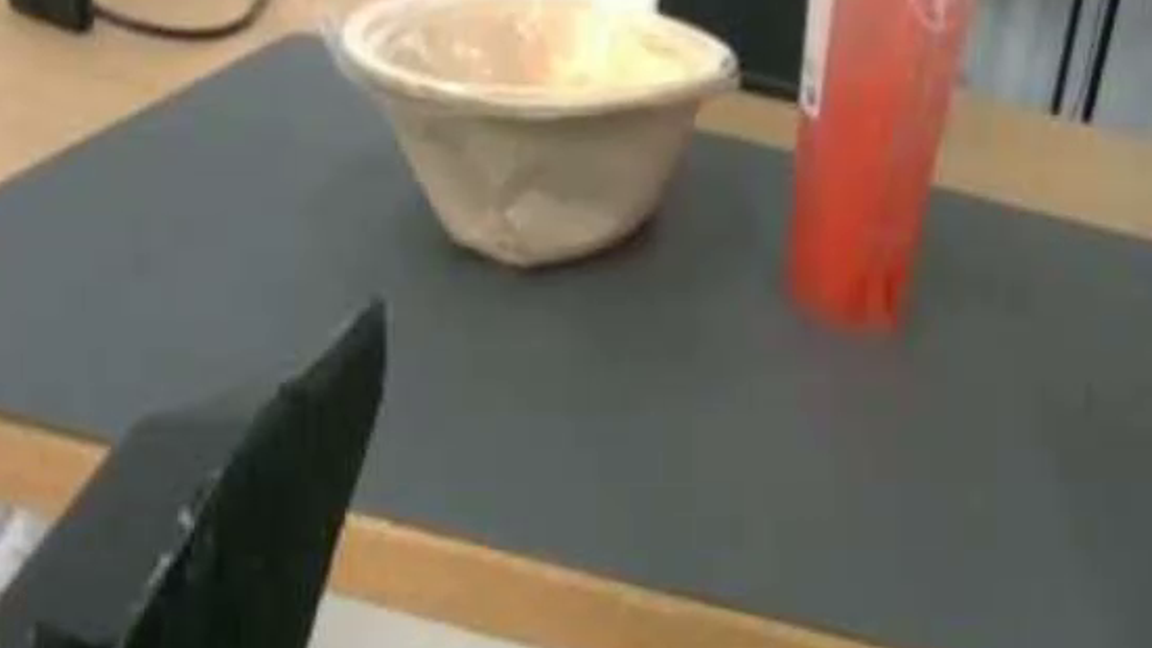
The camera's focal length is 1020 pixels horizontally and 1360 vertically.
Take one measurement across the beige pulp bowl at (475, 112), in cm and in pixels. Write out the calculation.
Real span ≈ 13.4 cm
Edges: (365, 85), (676, 162)
Span in the image = √((676 − 365)² + (162 − 85)²) = 320 px
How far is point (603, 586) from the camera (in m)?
0.284
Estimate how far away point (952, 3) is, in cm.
40.0
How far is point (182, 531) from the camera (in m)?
0.086
